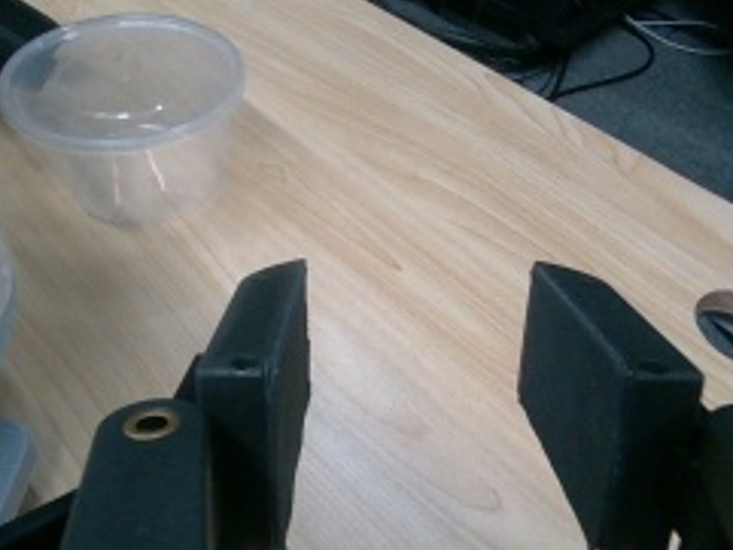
Prompt: in the picture how much farther away the surface at (x=625, y=7) is than the surface at (x=579, y=189)
[A] 202.4 cm
[B] 435.9 cm
[C] 297.0 cm
[D] 137.9 cm
Response: D

Prompt: depth from camera for the surface at (x=658, y=417)
[A] 7.4 cm
[B] 2.4 cm
[C] 1.3 cm
[D] 4.2 cm
Response: A

Prompt: Distance from camera: which is greater, the surface at (x=89, y=429) or the surface at (x=260, y=338)?
[A] the surface at (x=89, y=429)
[B] the surface at (x=260, y=338)
Response: A

Prompt: which is nearer, the surface at (x=369, y=19) or the surface at (x=719, y=399)
[A] the surface at (x=369, y=19)
[B] the surface at (x=719, y=399)
Response: B

Prompt: Next, the distance between the surface at (x=260, y=338) and the surface at (x=89, y=429).
[A] 34.4 cm
[B] 22.6 cm
Response: B

